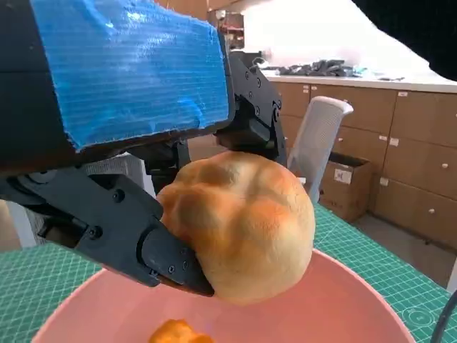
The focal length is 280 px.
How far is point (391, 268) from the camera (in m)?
0.33
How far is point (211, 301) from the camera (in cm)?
23.5
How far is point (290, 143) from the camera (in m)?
2.40
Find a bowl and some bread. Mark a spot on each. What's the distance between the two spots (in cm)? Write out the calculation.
Bowl: pixel (332, 306), depth: about 20.4 cm
Bread: pixel (238, 207), depth: about 11.9 cm
Difference in the image plane: about 11.0 cm
Depth difference = 20.4 - 11.9 = 8.5 cm
Distance = sqrt(difference in the image plane^2 + depth difference^2) = sqrt(11.0^2 + 8.5^2) = 13.9 cm
